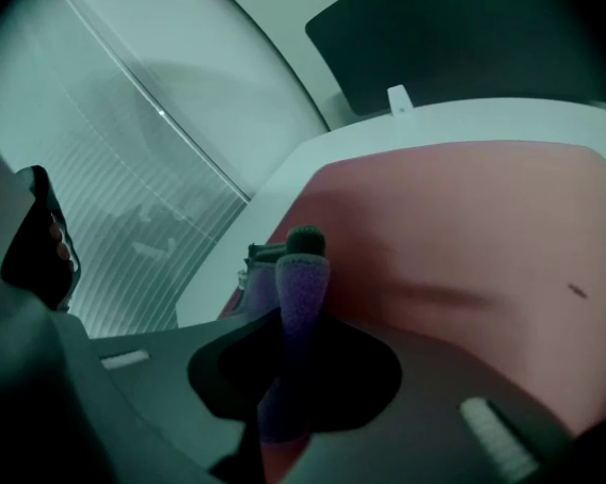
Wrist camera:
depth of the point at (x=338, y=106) around 42.1 centimetres
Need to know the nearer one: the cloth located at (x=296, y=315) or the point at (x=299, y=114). the cloth located at (x=296, y=315)
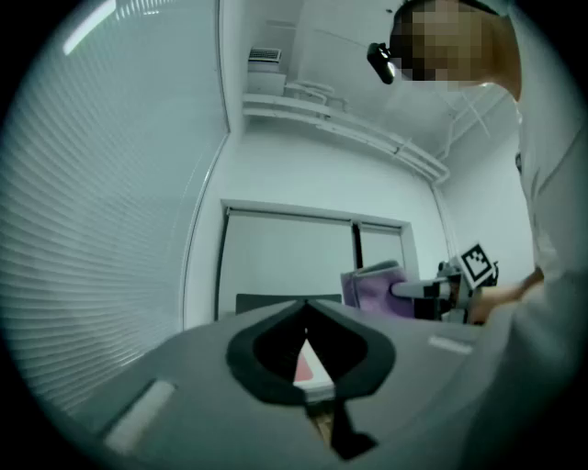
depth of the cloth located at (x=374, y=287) around 23.5 centimetres
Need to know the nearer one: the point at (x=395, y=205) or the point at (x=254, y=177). the point at (x=254, y=177)
